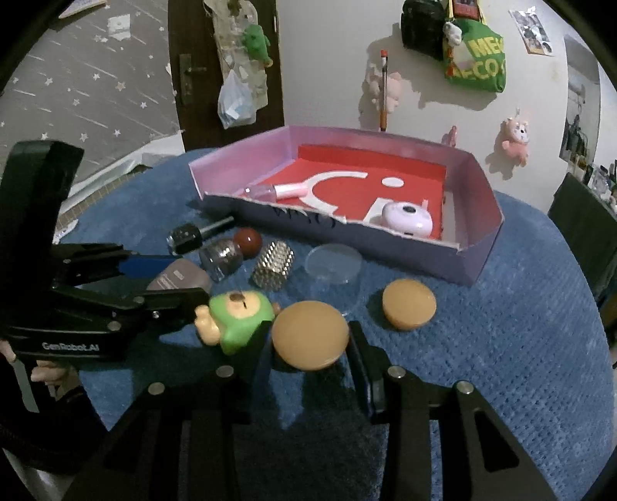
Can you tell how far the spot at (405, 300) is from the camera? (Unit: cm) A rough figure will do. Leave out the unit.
14

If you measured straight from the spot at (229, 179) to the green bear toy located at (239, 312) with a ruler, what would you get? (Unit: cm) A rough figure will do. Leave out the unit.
24

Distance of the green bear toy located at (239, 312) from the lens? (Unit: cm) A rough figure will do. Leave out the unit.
12

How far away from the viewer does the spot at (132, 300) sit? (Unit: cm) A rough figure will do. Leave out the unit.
10

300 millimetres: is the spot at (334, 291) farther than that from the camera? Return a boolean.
false

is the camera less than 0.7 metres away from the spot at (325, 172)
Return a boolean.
true

